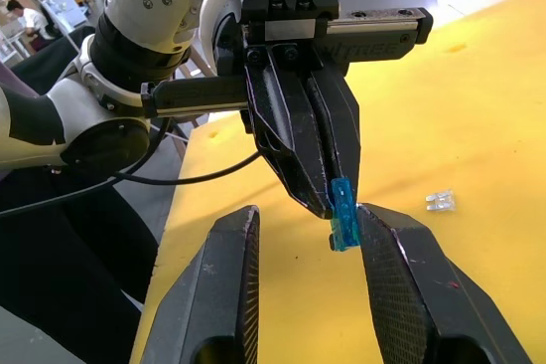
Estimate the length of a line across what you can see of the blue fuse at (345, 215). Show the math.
True size: about 1.9 cm
Edge pixels: (345, 178), (345, 250)
Size in pixels = 250 - 178 = 72 px
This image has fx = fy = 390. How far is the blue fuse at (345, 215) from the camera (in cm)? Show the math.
Depth = focal length * true size / size in pixels = 390 * 1.9 / 72 = 10.3 cm
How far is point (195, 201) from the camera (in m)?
0.405
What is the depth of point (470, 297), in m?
0.063
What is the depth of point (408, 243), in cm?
7.3
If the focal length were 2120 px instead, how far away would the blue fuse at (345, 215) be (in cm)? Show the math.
Depth = focal length * true size / size in pixels = 2120 * 1.9 / 72 = 55.9 cm
